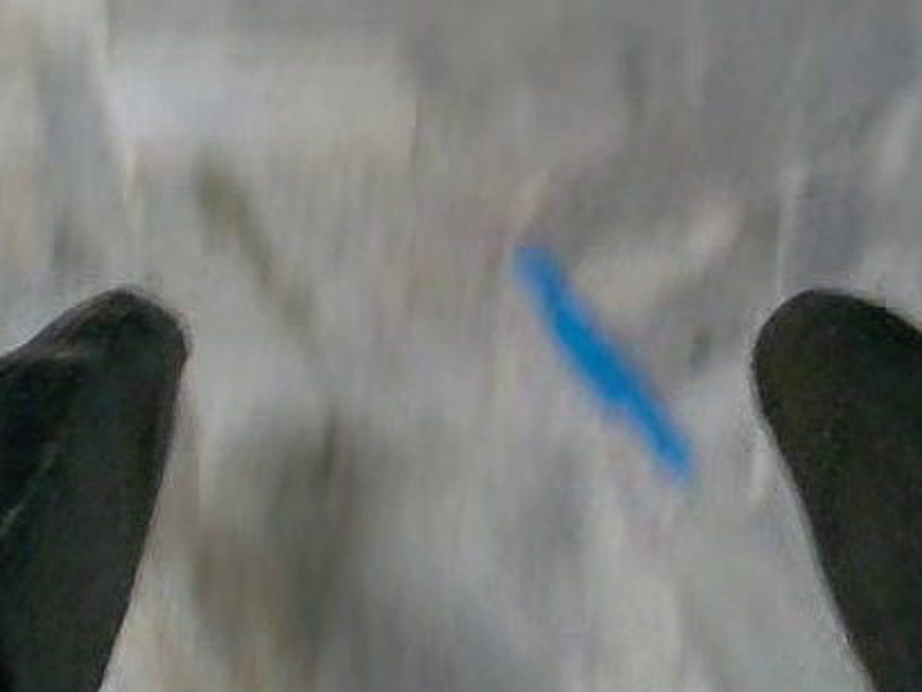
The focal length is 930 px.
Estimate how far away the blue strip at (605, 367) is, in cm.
76.6
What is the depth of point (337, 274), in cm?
76.9
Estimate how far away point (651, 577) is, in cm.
72.1
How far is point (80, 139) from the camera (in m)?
0.78
